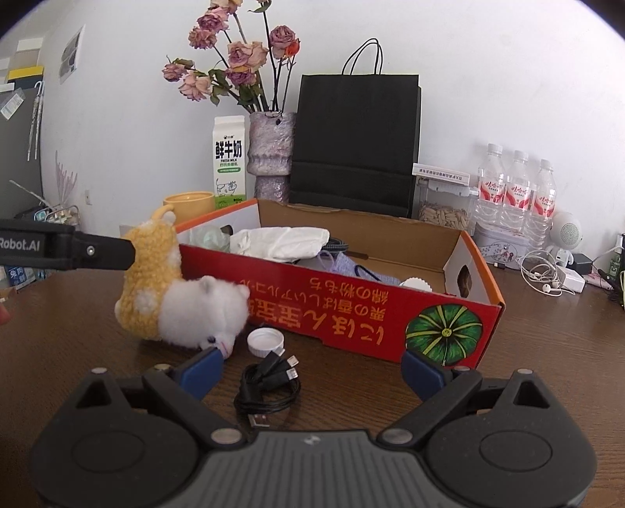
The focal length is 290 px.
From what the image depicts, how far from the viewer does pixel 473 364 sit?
7.96 inches

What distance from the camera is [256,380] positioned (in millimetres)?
189

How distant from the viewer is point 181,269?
266 mm

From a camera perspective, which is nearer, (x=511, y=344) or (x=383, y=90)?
(x=511, y=344)

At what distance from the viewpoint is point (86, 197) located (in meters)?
1.214

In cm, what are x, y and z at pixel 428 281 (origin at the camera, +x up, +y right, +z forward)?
(0.1, 15.6, 37.5)

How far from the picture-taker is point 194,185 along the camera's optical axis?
0.855m

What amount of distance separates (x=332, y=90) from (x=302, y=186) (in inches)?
8.64

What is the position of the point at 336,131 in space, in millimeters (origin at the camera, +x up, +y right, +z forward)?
(300, 45, 523)

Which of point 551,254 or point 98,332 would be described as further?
point 551,254

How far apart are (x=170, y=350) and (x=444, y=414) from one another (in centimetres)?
22.6

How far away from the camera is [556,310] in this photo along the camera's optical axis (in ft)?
1.044

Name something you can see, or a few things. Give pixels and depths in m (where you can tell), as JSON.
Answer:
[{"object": "white bottle cap", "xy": [266, 341], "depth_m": 0.233}, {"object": "coiled black USB cable", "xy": [270, 385]}, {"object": "purple knit pouch", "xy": [352, 268]}]

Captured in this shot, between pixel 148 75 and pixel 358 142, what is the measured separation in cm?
91.9

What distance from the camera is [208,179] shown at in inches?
32.40

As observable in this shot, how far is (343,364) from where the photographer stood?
8.88 inches

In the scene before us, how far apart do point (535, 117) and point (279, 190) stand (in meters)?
0.619

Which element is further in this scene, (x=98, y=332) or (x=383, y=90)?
(x=383, y=90)
